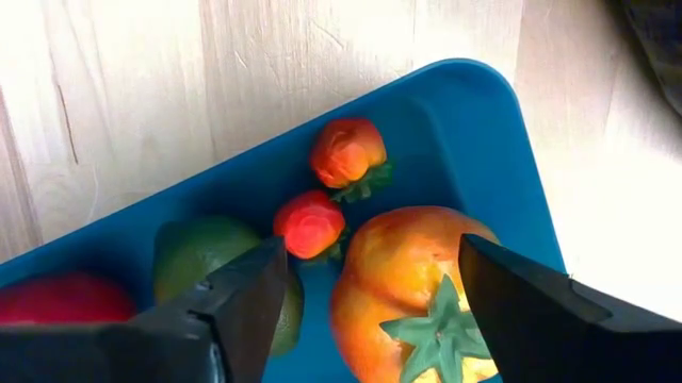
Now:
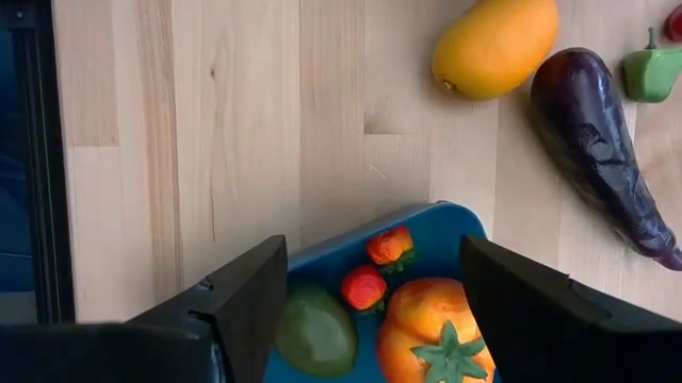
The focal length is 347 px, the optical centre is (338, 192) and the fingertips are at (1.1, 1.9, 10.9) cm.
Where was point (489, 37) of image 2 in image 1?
out of view
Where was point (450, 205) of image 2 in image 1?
[457, 65]
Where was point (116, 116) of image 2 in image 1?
out of view
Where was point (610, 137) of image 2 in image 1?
out of view
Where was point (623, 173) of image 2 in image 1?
out of view
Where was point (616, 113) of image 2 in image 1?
out of view
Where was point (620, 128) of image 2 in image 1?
out of view
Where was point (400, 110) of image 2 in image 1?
out of view
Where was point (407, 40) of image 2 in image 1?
out of view
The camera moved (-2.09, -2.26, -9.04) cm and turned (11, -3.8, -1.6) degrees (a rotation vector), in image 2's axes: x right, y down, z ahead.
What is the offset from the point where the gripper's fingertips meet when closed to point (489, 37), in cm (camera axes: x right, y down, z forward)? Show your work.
Match in image 1: out of view, so can't triangulate
Estimated depth ~ 18.9 cm
Right of the camera ~ 8.3 cm
Down from the camera ~ -8.6 cm
Offset = (right, down, depth) - fingertips = (8.3, -8.6, 18.9) - (1.1, 1.9, 10.9) = (7.2, -10.5, 8.0) cm
Between the fingers? no
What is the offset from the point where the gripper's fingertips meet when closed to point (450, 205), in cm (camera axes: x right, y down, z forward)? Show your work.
Match in image 1: (457, 65)
Lens distortion: small
With the camera's turn undone = (457, 65) rotated by (-11, 3.8, 1.6) degrees = (479, 138)
Parallax in y = 138 - 205 = -67 px
Pixels from centre = 138 - 192 = -54 px
Depth = (focal length * move down - pixels from centre * move ahead) / parallax = (347 * (-2.26) - (-54) * (-9.04)) / (-67) = (-784.22 - 488.16) / (-67) = -1272.38 / (-67) = 19.0 cm
Right of the camera = (x - centre x) * depth / focal length = (450 - 338) * 19.0 / 347 = 6.1 cm
Down from the camera = (y - centre y) * depth / focal length = (205 - 192) * 19.0 / 347 = 0.7 cm
Offset = (right, down, depth) - fingertips = (6.1, 0.7, 19.0) - (1.1, 1.9, 10.9) = (5.0, -1.2, 8.1) cm
Between the fingers? no
